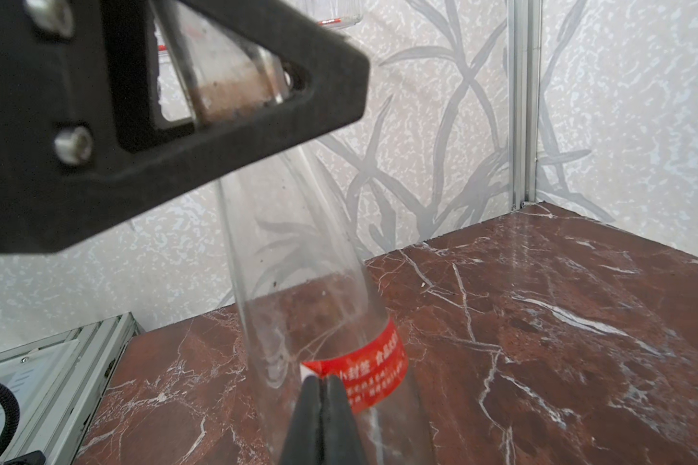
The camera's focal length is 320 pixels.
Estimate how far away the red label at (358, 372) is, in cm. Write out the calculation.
Real size ≈ 1.9 cm
Edges: (349, 353), (374, 404)
Size in the image = √((374 - 349)² + (404 - 353)²) = 57 px
Distance from the camera = focal length · real size / size in the image = 320 · 1.9 / 57 = 10.7 cm
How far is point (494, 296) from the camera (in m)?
0.39
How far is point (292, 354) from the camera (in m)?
0.11
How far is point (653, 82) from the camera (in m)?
0.40
